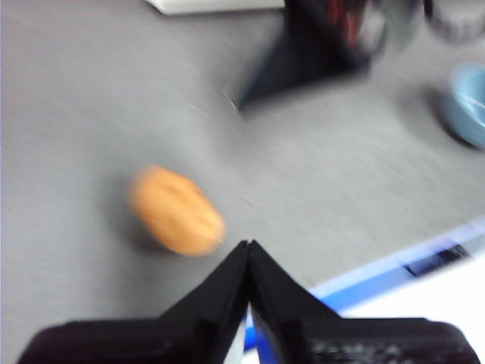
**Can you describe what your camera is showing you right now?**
A blurry view of a grey surface with an orange-tan lump, part of a round blue object, a dark blurry shape near the top, and black gripper fingers at the bottom.

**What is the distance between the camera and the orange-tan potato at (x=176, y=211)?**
Close to 30.5 cm.

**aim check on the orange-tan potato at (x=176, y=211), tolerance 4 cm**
no

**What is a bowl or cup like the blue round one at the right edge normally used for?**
It is normally used for holding food or drink.

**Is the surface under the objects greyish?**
Yes, it's grey.

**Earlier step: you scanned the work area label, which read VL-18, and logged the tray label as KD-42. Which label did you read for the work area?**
VL-18

